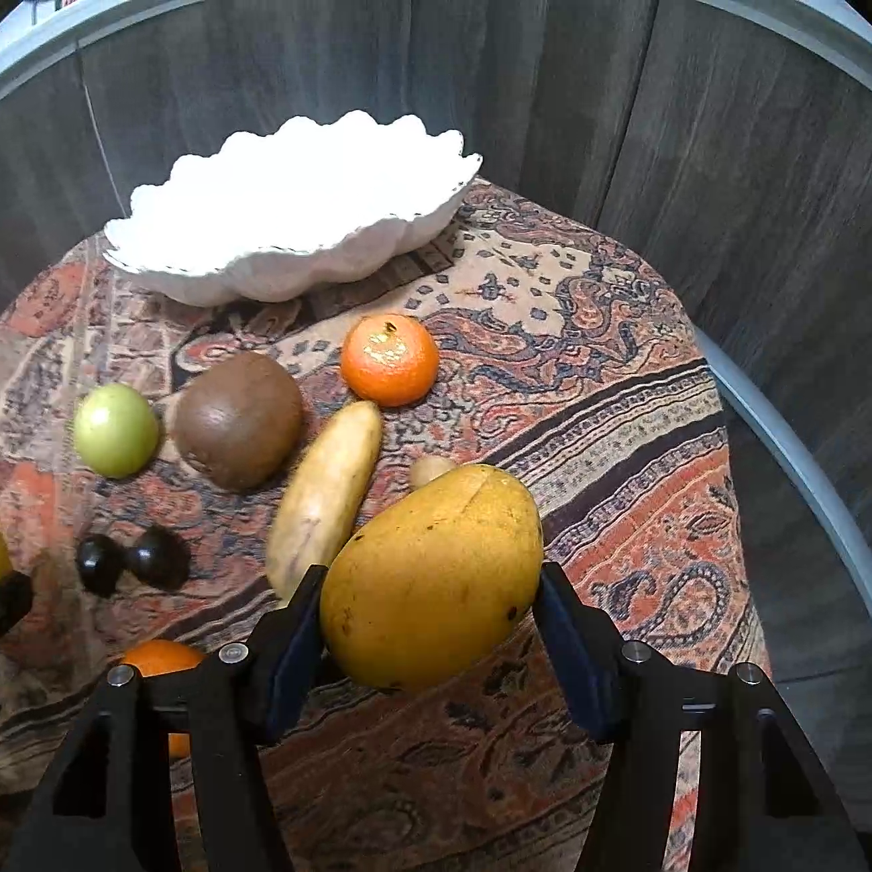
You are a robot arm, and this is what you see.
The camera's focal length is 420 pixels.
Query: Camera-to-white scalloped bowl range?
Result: approximately 0.303 m
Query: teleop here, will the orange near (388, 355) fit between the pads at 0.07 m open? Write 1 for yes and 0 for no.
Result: 1
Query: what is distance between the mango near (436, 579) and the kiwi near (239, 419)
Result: approximately 0.106 m
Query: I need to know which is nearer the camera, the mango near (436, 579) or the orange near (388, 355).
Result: the mango
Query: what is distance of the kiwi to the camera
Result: approximately 0.150 m
